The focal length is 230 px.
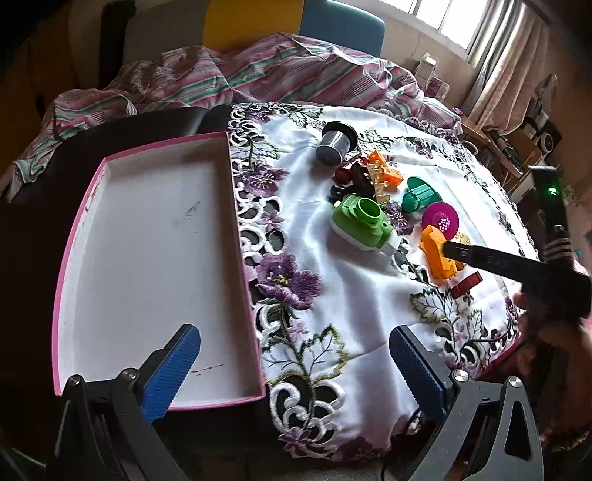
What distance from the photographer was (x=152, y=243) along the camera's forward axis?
19.4cm

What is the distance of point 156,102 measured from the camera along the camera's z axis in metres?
0.428

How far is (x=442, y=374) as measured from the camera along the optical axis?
6.4 centimetres

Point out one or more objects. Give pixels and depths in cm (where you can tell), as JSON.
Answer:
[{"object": "striped blanket", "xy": [258, 73], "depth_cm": 49.8}, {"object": "green camera-shaped toy", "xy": [360, 222], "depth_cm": 21.5}, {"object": "red brick", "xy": [467, 284], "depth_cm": 21.4}, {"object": "pink-rimmed white tray", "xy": [88, 207]}, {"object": "white flowered cloth", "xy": [355, 295], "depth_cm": 20.1}]

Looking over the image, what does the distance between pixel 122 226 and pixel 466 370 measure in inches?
16.60

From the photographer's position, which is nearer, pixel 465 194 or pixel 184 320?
pixel 184 320

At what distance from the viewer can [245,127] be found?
0.325 meters

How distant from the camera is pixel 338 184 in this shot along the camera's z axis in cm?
28.8

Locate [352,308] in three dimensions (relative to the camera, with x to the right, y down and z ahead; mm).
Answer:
(52, 45, 196)

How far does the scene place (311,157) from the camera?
0.305m

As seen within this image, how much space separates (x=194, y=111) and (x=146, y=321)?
0.413 m

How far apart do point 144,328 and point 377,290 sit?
0.691 feet

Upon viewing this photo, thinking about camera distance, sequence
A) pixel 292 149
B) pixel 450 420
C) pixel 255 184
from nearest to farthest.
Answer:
pixel 450 420 < pixel 255 184 < pixel 292 149

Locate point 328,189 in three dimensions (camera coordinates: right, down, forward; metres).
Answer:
(0.043, -0.087, 0.276)

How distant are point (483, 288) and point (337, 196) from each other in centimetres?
26.0

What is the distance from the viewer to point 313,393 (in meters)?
0.156

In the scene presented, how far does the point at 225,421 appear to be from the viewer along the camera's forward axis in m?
0.135
